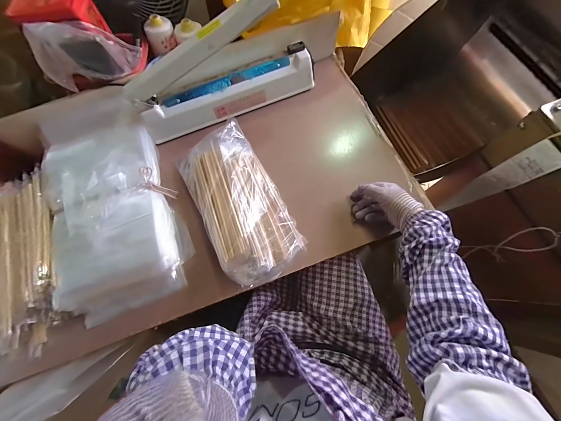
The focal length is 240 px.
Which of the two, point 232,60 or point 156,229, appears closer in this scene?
point 156,229

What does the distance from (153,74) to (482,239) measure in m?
1.134

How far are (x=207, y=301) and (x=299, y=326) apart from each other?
0.188 meters

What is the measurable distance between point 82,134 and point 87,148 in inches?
1.44

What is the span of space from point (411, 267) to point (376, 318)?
0.163 m

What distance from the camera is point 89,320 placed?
447mm

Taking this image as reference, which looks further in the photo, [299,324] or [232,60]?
[232,60]

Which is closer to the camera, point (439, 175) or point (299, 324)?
point (299, 324)

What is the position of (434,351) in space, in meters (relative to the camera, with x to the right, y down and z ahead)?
(0.181, 0.166, 0.280)

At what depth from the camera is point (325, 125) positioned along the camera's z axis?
68.2 centimetres

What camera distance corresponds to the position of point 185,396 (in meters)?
0.113

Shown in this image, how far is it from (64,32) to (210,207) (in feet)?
1.418

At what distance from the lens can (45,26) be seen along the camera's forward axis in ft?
1.434

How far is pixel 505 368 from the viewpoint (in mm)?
254

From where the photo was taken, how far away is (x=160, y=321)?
449 mm

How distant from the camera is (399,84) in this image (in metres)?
0.729

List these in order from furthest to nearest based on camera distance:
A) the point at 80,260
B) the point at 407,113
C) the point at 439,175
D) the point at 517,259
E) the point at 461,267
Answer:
1. the point at 407,113
2. the point at 439,175
3. the point at 517,259
4. the point at 80,260
5. the point at 461,267

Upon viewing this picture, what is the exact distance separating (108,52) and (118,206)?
31.9cm

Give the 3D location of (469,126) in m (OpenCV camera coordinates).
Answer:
(0.550, -0.243, 0.692)

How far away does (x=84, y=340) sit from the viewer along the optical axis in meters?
0.451

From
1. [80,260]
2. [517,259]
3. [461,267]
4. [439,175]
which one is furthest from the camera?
[439,175]

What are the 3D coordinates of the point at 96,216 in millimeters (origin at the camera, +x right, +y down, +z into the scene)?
(-344, 11, 446)

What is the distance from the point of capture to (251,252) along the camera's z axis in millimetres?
419
